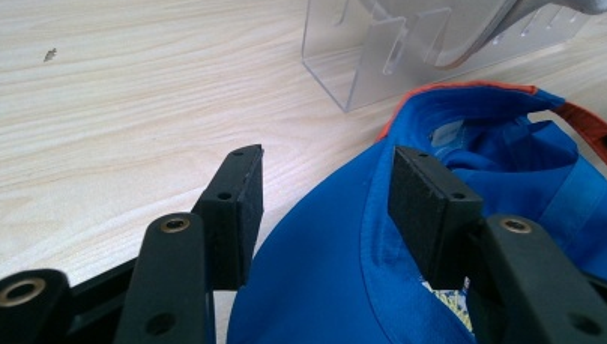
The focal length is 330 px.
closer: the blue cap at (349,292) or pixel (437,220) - Pixel (437,220)
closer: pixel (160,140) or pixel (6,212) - Pixel (6,212)
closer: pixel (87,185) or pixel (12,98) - Pixel (87,185)
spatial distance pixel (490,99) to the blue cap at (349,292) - 14.3 cm
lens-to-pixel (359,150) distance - 21.8 cm
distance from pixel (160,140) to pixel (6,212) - 8.1 cm
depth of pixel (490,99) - 19.1 cm
